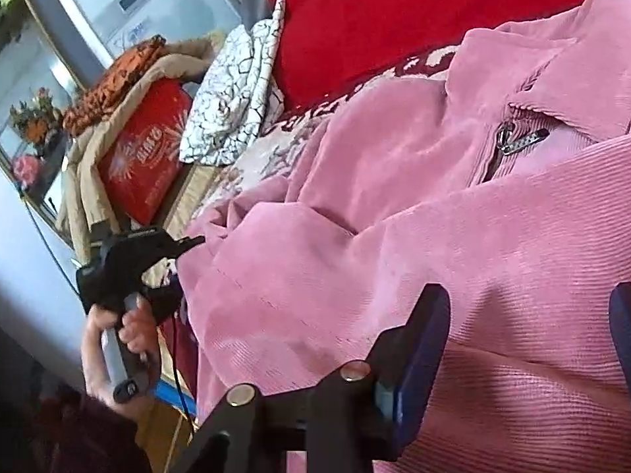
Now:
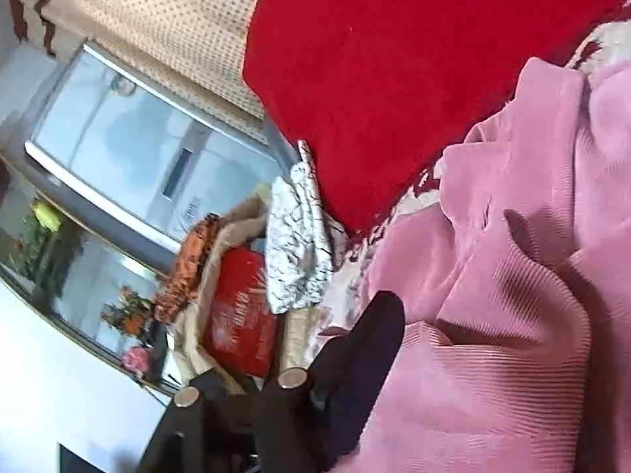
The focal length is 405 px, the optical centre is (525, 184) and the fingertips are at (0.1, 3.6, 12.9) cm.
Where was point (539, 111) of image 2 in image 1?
[621, 16]
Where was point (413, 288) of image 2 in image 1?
[382, 152]
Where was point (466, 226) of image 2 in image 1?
[467, 107]
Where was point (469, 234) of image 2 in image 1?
[469, 115]
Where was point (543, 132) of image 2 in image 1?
[624, 33]
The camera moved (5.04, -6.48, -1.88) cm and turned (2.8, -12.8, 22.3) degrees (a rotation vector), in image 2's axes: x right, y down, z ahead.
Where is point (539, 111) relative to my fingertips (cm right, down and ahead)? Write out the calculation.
Same point in image 1: (621, 16)
Lens distortion: too large to triangulate
Depth ~ 21.1 cm
Right of the camera = (x - centre x) * depth / focal length = (539 - 525) * 21.1 / 405 = 0.7 cm
Down from the camera = (y - centre y) * depth / focal length = (111 - 184) * 21.1 / 405 = -3.8 cm
From the fingertips = (right, down, depth) - fingertips = (0.7, -3.8, 21.1) - (0.1, 3.6, 12.9) = (0.6, -7.4, 8.2) cm
Would the fingertips close on that exact spot? no
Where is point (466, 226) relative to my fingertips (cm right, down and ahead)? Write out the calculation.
Same point in image 1: (467, 107)
Lens distortion: small
With the camera's turn undone = (467, 107) rotated by (-2.8, 12.8, -22.3) degrees = (535, 138)
Disparity in y = 138 - 226 = -88 px
Pixels from centre = 138 - 184 = -46 px
Depth = (focal length * move down - pixels from centre * move ahead) / disparity = (405 * (-6.48) - (-46) * (-1.88)) / (-88) = (-2624.4 - 86.48) / (-88) = -2710.88 / (-88) = 30.8 cm
Right of the camera = (x - centre x) * depth / focal length = (466 - 525) * 30.8 / 405 = -4.5 cm
Down from the camera = (y - centre y) * depth / focal length = (226 - 184) * 30.8 / 405 = 3.2 cm
From the fingertips = (right, down, depth) - fingertips = (-4.5, 3.2, 30.8) - (0.1, 3.6, 12.9) = (-4.6, -0.4, 17.9) cm
Would the fingertips close on that exact spot? no
